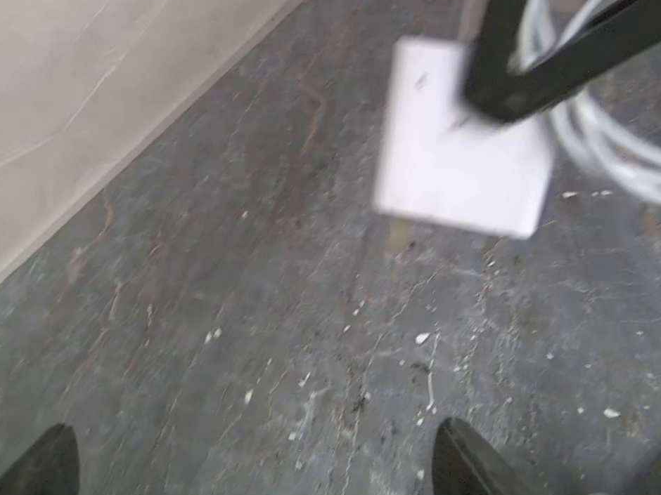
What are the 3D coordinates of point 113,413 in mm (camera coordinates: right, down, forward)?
(-155, 109, 330)

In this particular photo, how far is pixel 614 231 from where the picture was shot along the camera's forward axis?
1.215 ft

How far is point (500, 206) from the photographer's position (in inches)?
5.69

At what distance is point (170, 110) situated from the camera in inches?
20.96

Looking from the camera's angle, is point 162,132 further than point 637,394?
Yes

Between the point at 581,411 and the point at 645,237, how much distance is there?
133 mm

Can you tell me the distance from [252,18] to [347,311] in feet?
1.384

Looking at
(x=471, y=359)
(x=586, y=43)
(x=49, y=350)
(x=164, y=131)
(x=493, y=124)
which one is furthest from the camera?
(x=164, y=131)

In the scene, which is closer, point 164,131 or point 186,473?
point 186,473

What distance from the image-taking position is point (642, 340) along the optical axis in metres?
0.328

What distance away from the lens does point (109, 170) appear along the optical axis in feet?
1.558

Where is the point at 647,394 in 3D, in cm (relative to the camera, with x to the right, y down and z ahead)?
(17.5, 7.4, 31.1)

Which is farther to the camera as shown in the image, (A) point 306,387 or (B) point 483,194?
(A) point 306,387

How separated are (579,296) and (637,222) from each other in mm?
74

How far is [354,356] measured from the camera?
1.106 feet

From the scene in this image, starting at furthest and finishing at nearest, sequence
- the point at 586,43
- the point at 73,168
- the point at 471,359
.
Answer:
the point at 73,168 > the point at 471,359 > the point at 586,43

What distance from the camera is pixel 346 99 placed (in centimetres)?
48.7

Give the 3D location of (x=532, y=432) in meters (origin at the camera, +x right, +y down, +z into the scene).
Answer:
(0.111, 0.096, 0.305)

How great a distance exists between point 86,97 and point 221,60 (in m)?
0.192

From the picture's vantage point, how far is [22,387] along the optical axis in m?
0.346

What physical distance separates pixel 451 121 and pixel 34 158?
0.426m

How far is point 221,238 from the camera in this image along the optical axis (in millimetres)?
404

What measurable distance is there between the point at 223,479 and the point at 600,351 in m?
0.242
